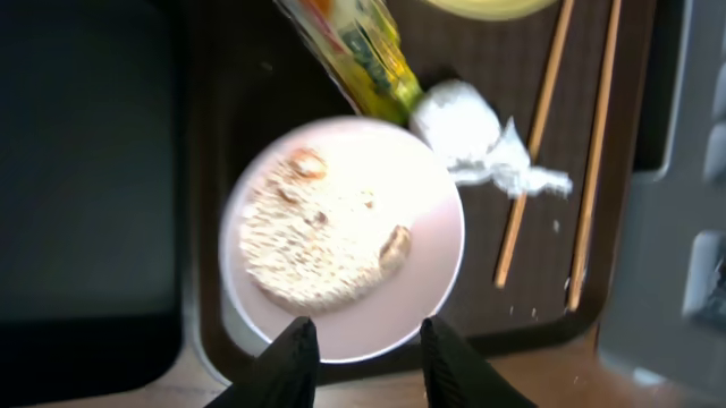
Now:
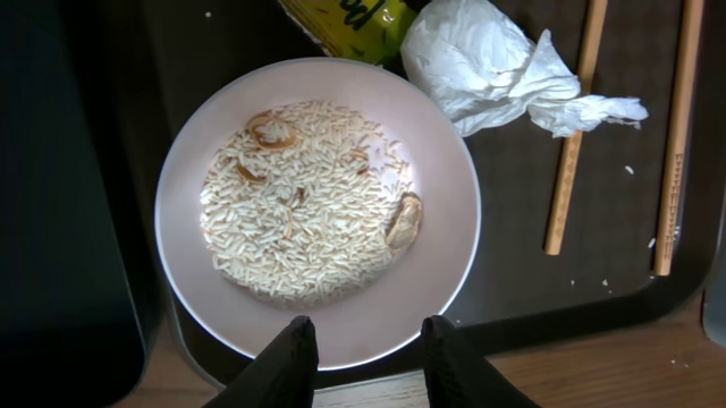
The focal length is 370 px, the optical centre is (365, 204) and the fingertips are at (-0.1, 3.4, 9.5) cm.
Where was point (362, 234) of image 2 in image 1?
[362, 255]
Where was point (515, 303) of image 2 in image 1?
[470, 323]
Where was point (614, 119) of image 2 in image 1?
[550, 185]
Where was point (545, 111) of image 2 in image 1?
[506, 173]
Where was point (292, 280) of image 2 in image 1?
[306, 289]
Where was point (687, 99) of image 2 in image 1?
[594, 181]
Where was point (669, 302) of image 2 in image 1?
[576, 329]
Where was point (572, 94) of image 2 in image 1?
[525, 164]
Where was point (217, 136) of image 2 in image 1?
[267, 163]
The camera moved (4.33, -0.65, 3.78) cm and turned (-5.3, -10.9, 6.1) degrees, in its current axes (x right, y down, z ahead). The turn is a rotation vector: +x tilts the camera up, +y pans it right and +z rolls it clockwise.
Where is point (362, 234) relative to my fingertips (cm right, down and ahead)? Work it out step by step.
Same point in image 1: (362, 255)
Lens distortion: small
Corrected for the turn = (362, 255) rotated by (5.3, 10.9, -6.1) degrees = (436, 217)
Parallax in x = 436 - 362 = 74 px
Pixels from centre = 436 - 365 = 71 px
Depth = (focal length * move right - pixels from centre * move ahead) / parallax = (370 * 4.33 - 71 * 3.78) / 74 = (1602.1 - 268.38) / 74 = 1333.72 / 74 = 18.0 cm
Right of the camera = (x - centre x) * depth / focal length = (362 - 365) * 18.0 / 370 = -0.1 cm
Down from the camera = (y - centre y) * depth / focal length = (234 - 204) * 18.0 / 370 = 1.5 cm
Offset = (right, down, depth) - fingertips = (-0.1, 1.5, 18.0) - (-0.1, 3.4, 9.5) = (0.0, -1.9, 8.5) cm
Between the fingers? no
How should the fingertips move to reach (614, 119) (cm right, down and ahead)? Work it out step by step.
Same point in image 1: (550, 185)
Lens distortion: small
Corrected for the turn = (550, 185) rotated by (5.3, 10.9, -6.1) degrees = (646, 119)
Parallax in x = 646 - 614 = 32 px
Pixels from centre = 646 - 365 = 281 px
Depth = (focal length * move right - pixels from centre * move ahead) / parallax = (370 * 4.33 - 281 * 3.78) / 32 = (1602.1 - 1062.18) / 32 = 539.92 / 32 = 16.9 cm
Right of the camera: about 11.5 cm
Down from the camera: about -4.0 cm
Offset = (right, down, depth) - fingertips = (11.5, -4.0, 16.9) - (-0.1, 3.4, 9.5) = (11.6, -7.4, 7.4) cm
Between the fingers? no
